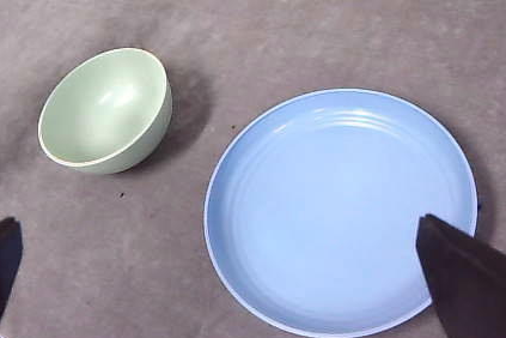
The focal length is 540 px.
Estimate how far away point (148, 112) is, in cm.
54.9
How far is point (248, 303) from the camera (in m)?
0.38
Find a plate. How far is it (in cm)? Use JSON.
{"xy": [341, 209], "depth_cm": 41.6}
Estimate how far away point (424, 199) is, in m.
0.40
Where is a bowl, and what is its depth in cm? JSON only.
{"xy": [104, 112], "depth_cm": 57.8}
